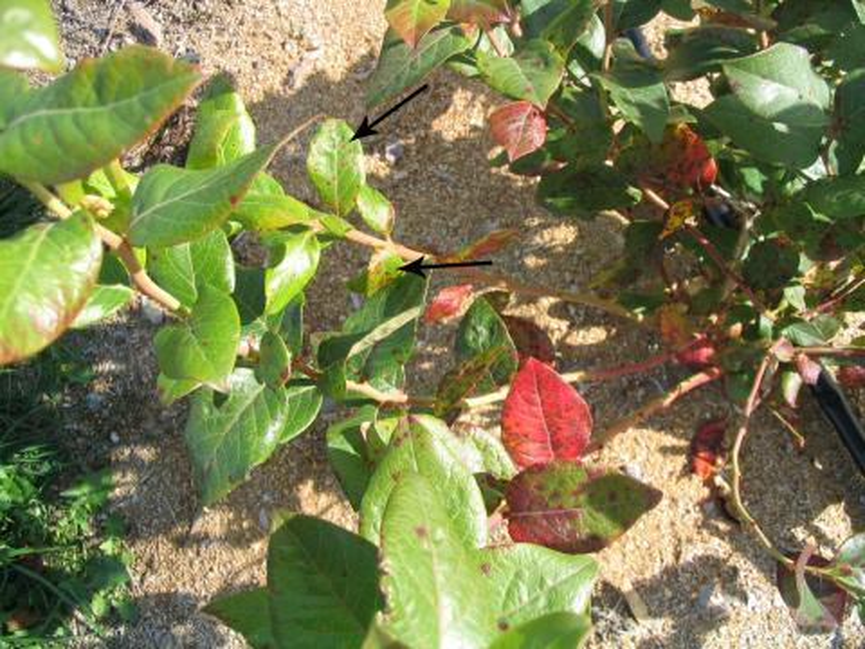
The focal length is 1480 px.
Question: Tell me: the plant stem near column 492, row 276 or the spot at column 274, row 374, which is nearer the camera?
Answer: The spot at column 274, row 374

Question: Tell me: the spot at column 689, row 493 or the reddish-green leaf near column 573, row 505, which is nearer the camera?
Answer: The reddish-green leaf near column 573, row 505

Question: Tell me: the spot at column 78, row 368 or the spot at column 683, row 184, which is nearer the camera?
Answer: The spot at column 683, row 184

Question: Distance from the plant stem near column 492, row 276 to the reddish-green leaf near column 573, row 505?
Answer: 17.8 centimetres

Question: What distance separates the curled leaf near column 543, row 417 from the camera?
Answer: 56.6 centimetres

